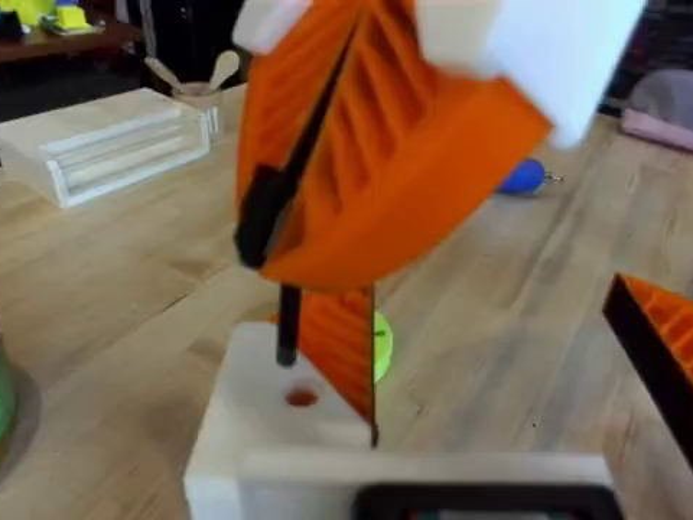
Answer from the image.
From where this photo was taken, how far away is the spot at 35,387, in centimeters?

Roughly 36.2 centimeters

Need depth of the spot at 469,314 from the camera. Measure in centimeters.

Roughly 44.4 centimeters

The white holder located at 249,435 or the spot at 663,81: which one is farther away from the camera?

The spot at 663,81

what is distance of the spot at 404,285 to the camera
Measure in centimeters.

Roughly 47.0 centimeters

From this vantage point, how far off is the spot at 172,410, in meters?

Roughly 0.351 meters

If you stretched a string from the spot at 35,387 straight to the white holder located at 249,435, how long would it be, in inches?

Roughly 13.3 inches

